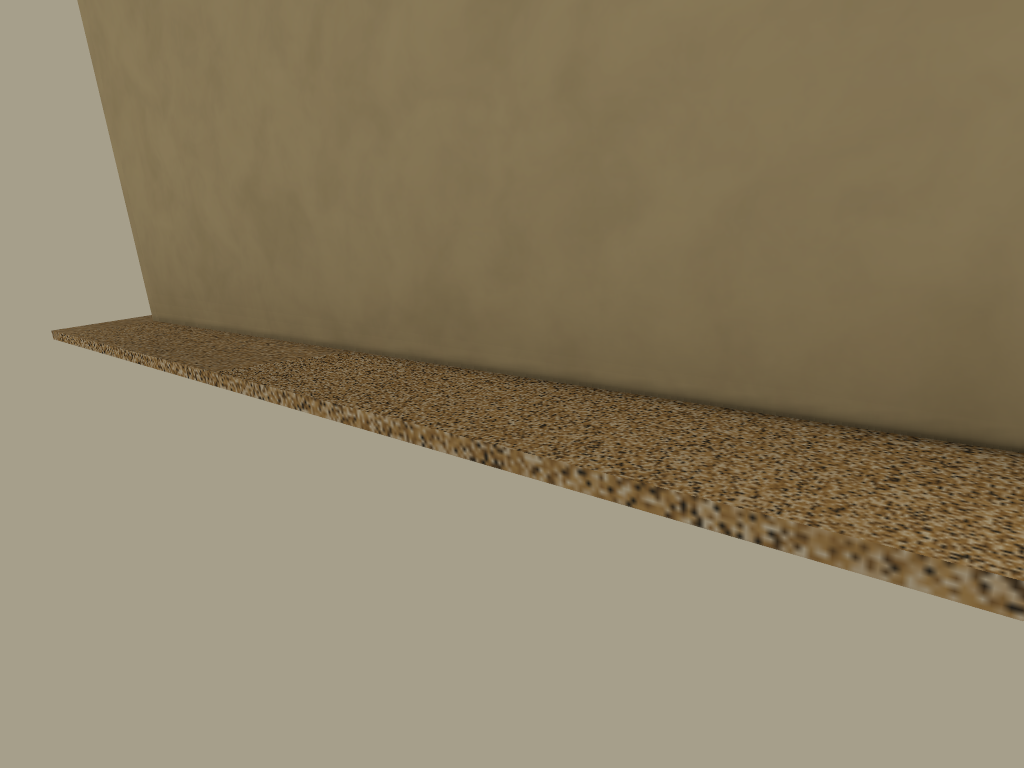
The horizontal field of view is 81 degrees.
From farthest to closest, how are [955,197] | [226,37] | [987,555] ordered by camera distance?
[226,37], [955,197], [987,555]

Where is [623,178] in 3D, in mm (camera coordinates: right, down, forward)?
(245, -451, 1315)

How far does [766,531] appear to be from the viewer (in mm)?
853

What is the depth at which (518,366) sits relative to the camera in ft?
5.456

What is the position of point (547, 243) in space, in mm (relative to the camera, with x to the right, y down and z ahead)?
(88, -350, 1493)

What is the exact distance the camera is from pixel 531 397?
4.823ft

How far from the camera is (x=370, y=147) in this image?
1.838m

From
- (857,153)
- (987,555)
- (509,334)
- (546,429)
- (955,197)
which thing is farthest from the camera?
(509,334)

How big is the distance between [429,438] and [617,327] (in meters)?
0.512

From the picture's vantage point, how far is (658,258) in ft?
4.294

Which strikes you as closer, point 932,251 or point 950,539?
point 950,539

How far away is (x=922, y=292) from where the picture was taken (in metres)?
1.011

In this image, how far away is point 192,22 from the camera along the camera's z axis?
233.9cm

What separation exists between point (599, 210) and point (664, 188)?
0.545 ft

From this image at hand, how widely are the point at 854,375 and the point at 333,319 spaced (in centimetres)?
171.5

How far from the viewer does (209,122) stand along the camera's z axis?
8.034ft

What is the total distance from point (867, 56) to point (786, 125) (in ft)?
0.492

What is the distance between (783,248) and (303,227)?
1.686m

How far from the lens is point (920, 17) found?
92.4 centimetres

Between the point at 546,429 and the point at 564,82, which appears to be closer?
the point at 546,429

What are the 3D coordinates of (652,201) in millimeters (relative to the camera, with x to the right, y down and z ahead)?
(301, -391, 1285)

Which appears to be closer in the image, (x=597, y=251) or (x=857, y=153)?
(x=857, y=153)

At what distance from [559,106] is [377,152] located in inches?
27.11
